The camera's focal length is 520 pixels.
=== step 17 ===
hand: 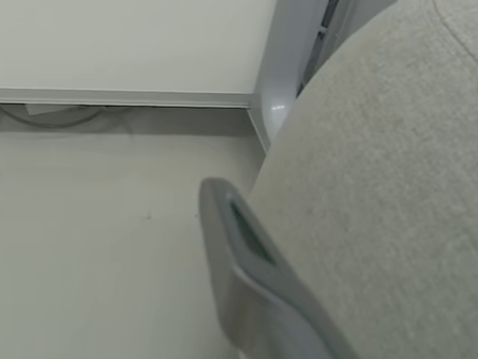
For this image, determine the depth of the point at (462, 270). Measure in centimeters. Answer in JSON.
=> {"result_cm": 16.9}
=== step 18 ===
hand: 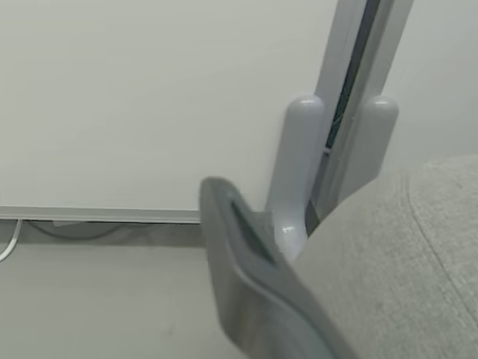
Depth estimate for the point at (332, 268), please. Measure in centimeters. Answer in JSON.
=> {"result_cm": 30.6}
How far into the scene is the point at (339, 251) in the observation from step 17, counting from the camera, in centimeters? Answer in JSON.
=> {"result_cm": 22.1}
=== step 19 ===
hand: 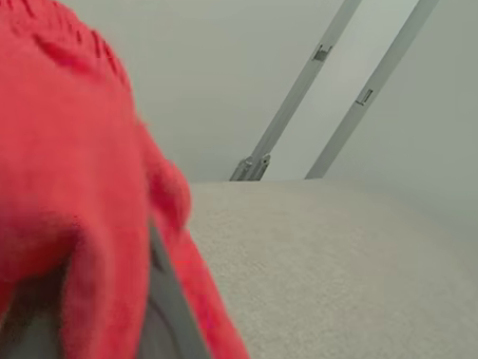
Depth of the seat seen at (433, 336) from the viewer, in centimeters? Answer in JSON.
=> {"result_cm": 47.1}
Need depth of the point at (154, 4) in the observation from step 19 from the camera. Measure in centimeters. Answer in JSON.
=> {"result_cm": 74.7}
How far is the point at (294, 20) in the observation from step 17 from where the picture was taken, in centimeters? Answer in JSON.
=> {"result_cm": 56.0}
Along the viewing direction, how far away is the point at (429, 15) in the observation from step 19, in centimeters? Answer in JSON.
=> {"result_cm": 112.6}
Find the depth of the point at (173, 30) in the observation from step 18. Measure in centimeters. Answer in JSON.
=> {"result_cm": 51.7}
